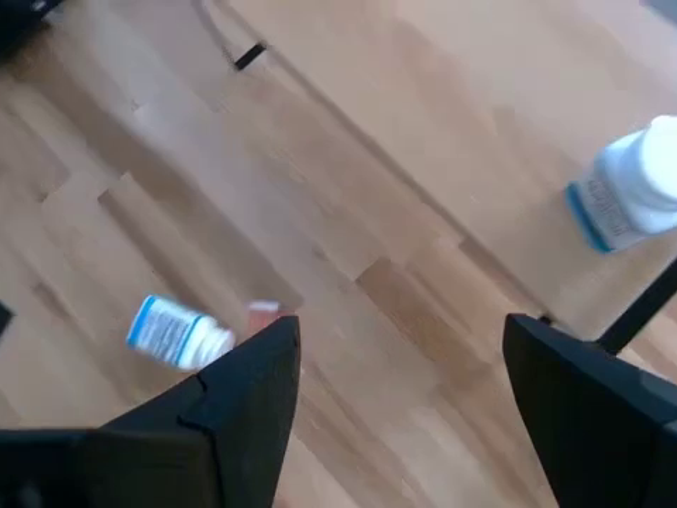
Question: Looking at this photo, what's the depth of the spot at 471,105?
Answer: About 0.294 m

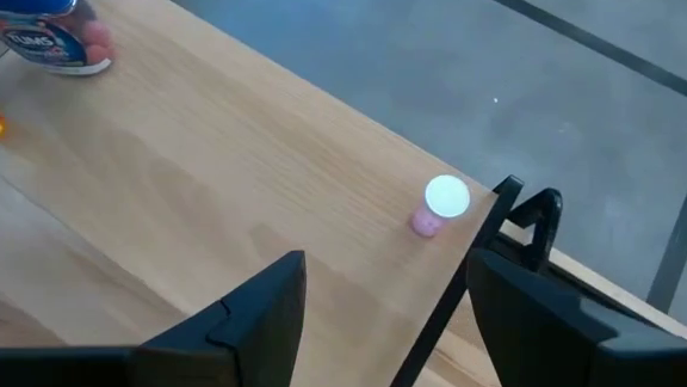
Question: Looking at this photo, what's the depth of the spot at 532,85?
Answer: About 1.493 m

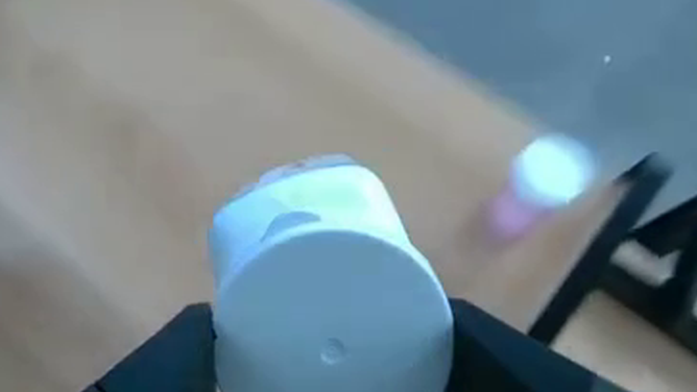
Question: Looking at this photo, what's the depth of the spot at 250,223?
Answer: About 0.116 m

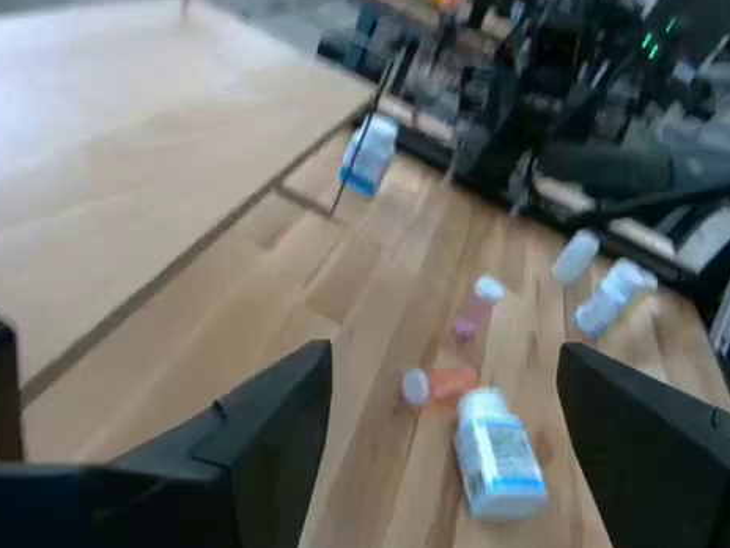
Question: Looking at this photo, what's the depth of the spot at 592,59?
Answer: About 0.592 m

